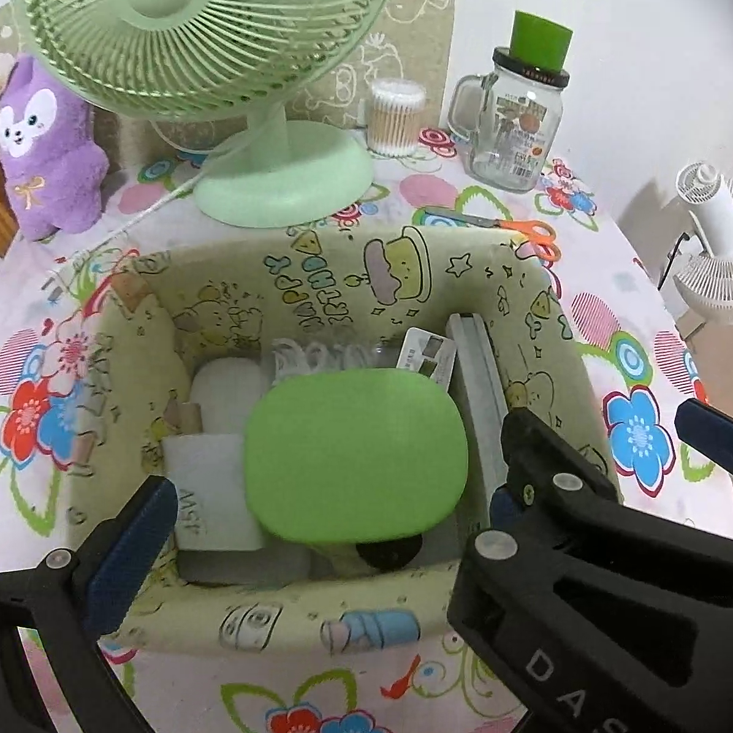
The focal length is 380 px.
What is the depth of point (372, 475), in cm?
14.4
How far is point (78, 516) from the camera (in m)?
0.10
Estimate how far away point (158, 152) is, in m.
0.36
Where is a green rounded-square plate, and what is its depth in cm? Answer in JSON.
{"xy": [355, 456], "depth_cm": 14.8}
